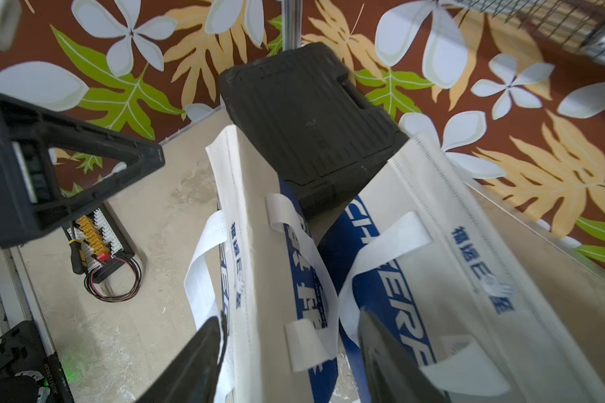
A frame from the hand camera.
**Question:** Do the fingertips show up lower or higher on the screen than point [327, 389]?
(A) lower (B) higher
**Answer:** B

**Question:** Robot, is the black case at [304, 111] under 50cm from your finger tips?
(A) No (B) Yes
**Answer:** B

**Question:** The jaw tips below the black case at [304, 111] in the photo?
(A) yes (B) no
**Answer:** A

